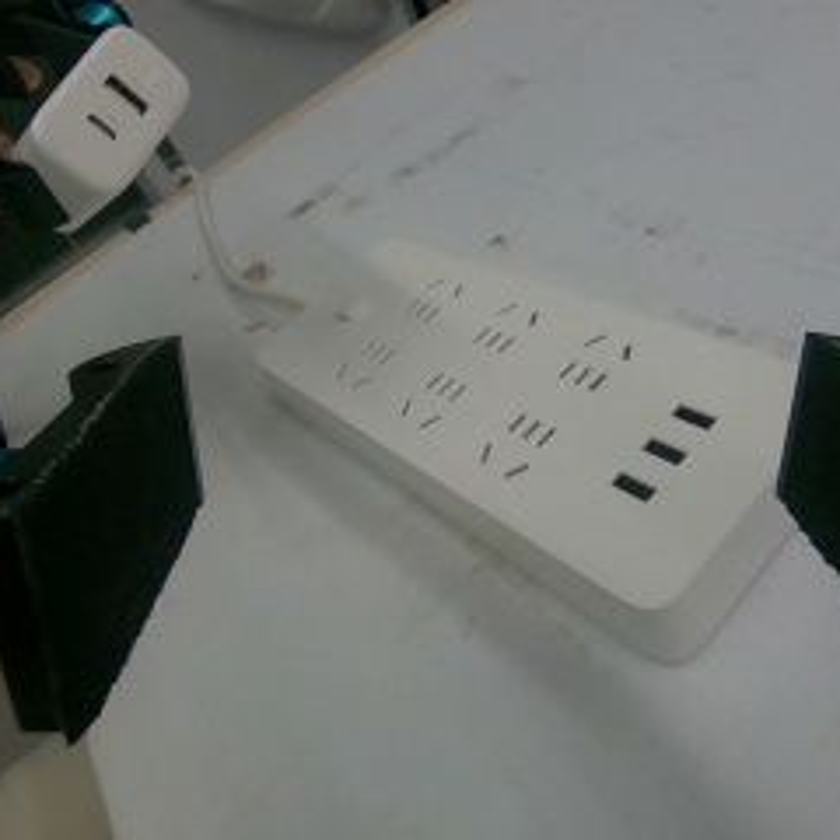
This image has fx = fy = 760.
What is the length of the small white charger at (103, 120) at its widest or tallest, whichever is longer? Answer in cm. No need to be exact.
End to end, the small white charger at (103, 120) spans about 5 centimeters.
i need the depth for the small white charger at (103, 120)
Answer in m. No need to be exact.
The camera is separated from the small white charger at (103, 120) by 0.21 meters.
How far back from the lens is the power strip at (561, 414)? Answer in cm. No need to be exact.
The power strip at (561, 414) lies at roughly 24 centimeters from the camera.
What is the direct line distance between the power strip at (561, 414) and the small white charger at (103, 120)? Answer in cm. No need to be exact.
Going straight from the power strip at (561, 414) to the small white charger at (103, 120) covers 16 centimeters.
